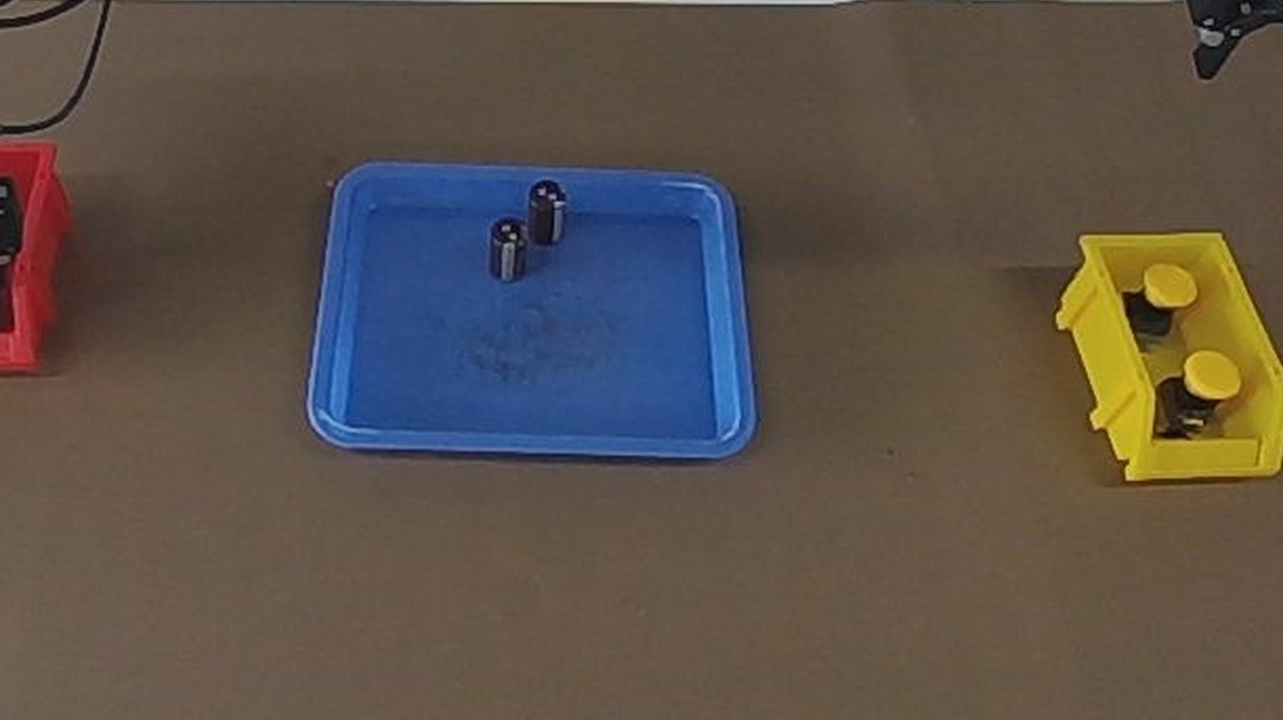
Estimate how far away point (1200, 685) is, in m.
0.872
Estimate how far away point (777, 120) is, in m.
1.163
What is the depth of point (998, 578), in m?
0.912
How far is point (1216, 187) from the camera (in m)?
1.124
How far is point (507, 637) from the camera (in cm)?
88.3
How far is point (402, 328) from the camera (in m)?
1.024
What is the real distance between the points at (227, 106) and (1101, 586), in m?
0.803
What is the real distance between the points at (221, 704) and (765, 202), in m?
0.592
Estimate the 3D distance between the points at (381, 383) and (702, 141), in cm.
36.7
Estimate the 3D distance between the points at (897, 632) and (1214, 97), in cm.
63.0
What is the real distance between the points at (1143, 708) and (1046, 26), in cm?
64.6
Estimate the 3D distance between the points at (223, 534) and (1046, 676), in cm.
57.7
